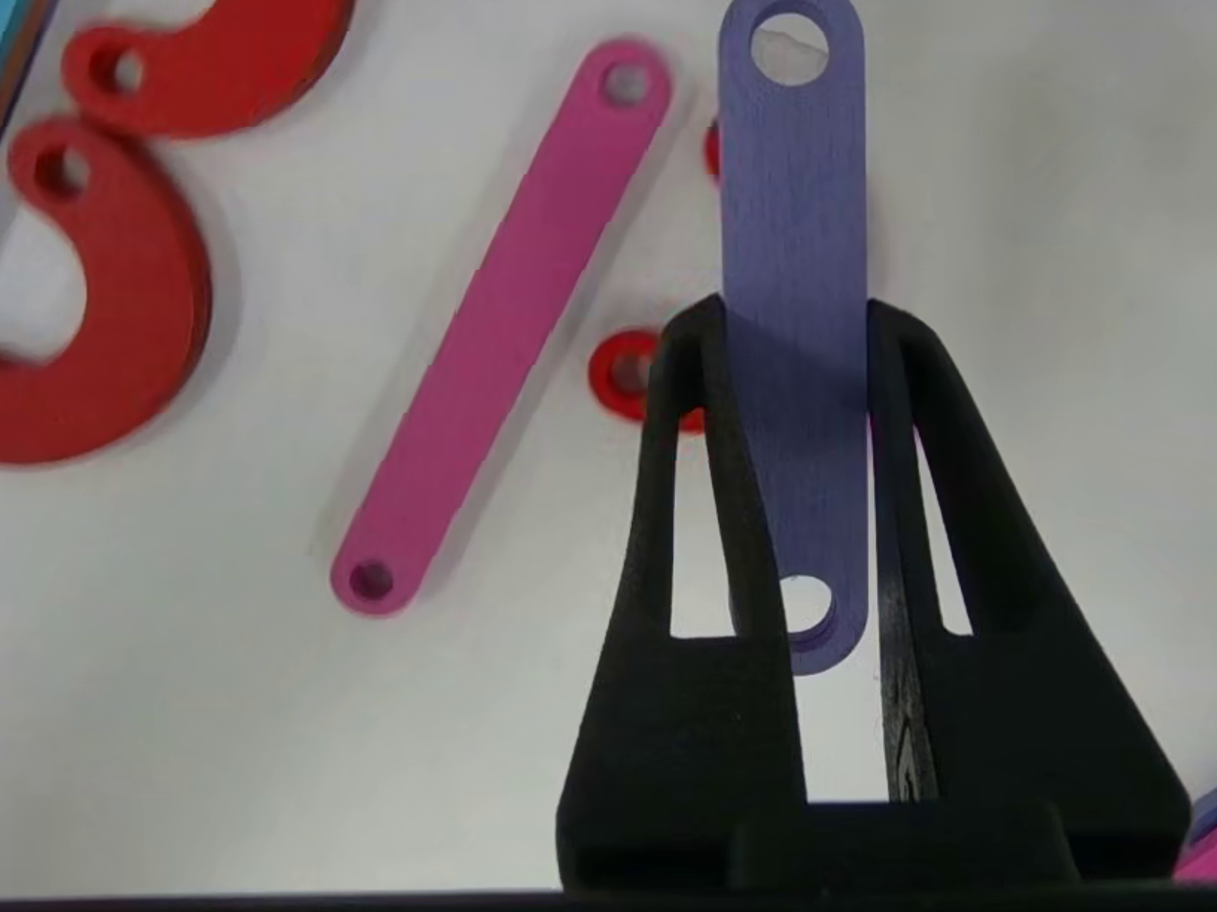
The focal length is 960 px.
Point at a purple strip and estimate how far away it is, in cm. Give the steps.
Position in the image: (794, 184)
Edges: (726, 325), (866, 322)
Apparent size = sqrt((866 - 726)^2 + (325 - 322)^2) = 140 px
Actual size: about 1.8 cm
Depth = focal length * actual size / apparent size = 960 * 1.8 / 140 = 12.3 cm
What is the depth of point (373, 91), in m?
0.19
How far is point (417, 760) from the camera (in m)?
0.21
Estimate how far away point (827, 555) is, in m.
0.12
